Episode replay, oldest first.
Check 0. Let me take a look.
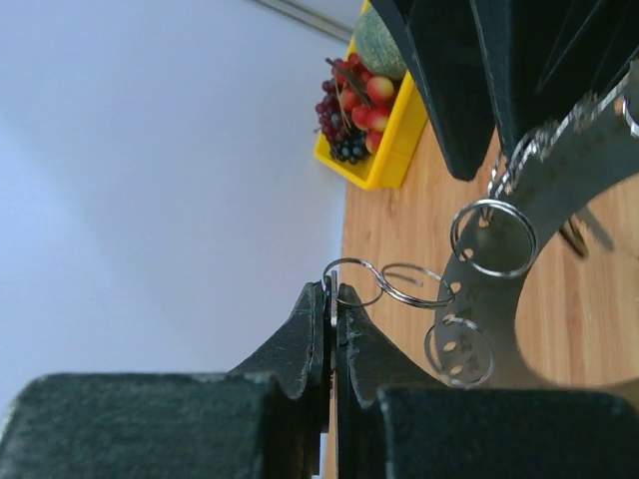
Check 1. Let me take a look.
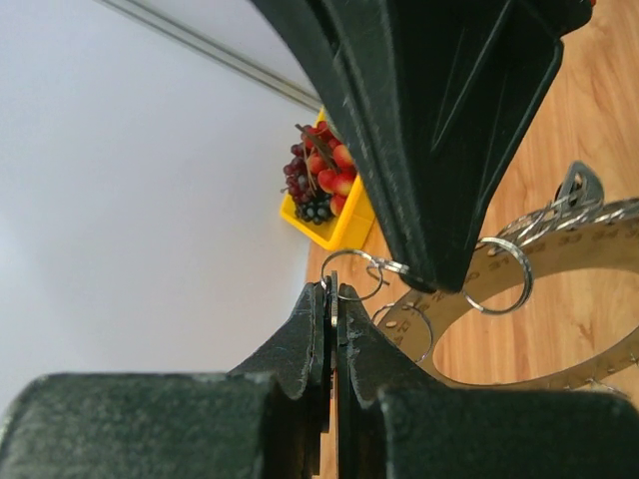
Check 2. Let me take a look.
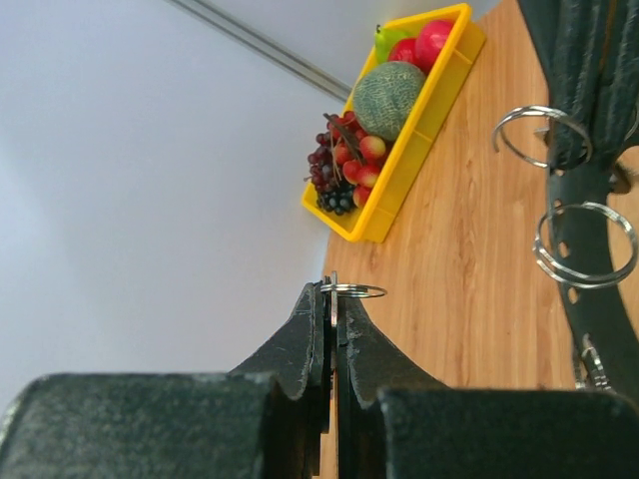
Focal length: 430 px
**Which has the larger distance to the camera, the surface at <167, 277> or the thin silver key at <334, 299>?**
the surface at <167, 277>

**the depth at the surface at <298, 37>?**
852mm

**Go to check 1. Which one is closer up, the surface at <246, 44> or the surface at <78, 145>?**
the surface at <78, 145>

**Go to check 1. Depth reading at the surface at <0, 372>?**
568mm

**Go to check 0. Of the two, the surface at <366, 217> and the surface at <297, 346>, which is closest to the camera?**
the surface at <297, 346>

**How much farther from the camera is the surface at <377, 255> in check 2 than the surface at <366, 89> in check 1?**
563mm

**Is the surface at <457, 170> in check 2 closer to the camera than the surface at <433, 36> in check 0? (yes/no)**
no

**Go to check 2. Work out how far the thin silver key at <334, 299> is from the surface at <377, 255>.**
556mm

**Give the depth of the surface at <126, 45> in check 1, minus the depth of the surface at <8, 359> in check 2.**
208mm

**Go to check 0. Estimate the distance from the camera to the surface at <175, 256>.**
688mm

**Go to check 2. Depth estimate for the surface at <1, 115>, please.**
627mm

